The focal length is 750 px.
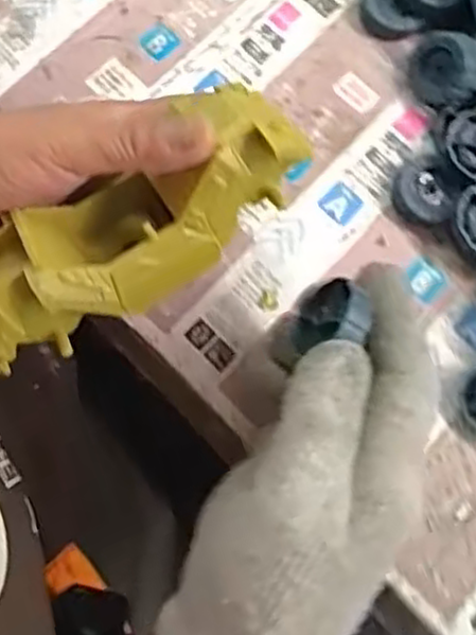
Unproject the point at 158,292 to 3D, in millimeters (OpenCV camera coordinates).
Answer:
(-35, -12, 326)

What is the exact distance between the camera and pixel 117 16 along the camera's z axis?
1.372 feet

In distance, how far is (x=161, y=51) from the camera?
1.375 feet

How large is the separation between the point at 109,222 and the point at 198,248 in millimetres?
55

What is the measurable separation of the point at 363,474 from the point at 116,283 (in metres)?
0.12

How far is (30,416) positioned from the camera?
16.64 inches

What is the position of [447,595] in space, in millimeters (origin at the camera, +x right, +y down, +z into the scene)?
(98, 129, 411)

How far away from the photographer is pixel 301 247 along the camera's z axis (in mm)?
419

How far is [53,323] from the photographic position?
1.074 ft

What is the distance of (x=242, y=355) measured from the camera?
0.41m

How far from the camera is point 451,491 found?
415 millimetres

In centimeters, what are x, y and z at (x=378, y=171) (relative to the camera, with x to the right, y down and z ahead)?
(7.8, -8.3, 42.4)

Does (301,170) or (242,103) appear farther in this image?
(301,170)

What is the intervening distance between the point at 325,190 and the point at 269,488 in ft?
0.61

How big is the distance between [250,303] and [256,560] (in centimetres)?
15.3

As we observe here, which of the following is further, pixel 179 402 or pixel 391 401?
pixel 179 402

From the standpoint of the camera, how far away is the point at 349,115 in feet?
1.40

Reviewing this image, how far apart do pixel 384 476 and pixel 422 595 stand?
0.416 feet

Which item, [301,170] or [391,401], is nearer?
[391,401]

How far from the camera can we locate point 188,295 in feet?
1.33

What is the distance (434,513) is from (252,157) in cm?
21.4
